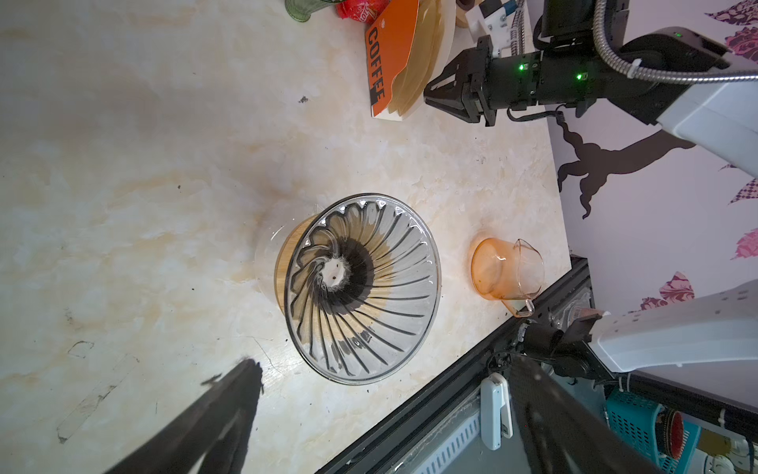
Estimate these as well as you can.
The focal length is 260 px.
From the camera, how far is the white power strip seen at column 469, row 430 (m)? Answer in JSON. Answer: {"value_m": 0.444}
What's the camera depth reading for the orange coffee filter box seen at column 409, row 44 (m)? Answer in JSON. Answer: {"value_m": 0.310}
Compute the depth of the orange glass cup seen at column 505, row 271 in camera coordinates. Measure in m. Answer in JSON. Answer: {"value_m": 0.435}
